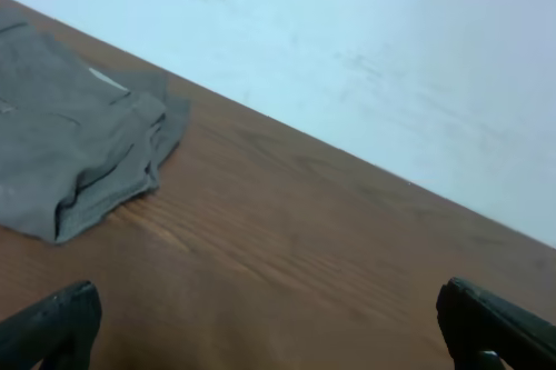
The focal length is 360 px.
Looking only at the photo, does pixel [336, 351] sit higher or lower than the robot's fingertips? Lower.
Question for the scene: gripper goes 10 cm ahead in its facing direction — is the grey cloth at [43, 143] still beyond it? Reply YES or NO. YES.
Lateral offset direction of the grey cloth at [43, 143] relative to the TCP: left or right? Left.
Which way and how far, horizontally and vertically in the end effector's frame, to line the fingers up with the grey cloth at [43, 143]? Left by 19.8 cm, down by 4.5 cm.
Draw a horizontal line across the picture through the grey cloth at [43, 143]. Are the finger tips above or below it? Below.
